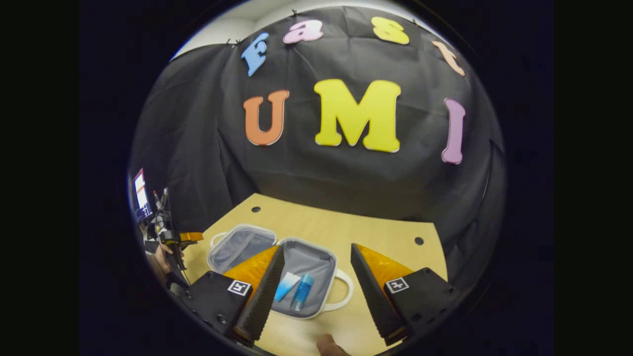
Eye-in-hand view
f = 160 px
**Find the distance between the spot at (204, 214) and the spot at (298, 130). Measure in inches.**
30.8 in.

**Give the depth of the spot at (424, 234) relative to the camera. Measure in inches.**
23.7 in.

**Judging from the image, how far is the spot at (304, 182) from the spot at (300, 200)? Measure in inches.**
5.3 in.

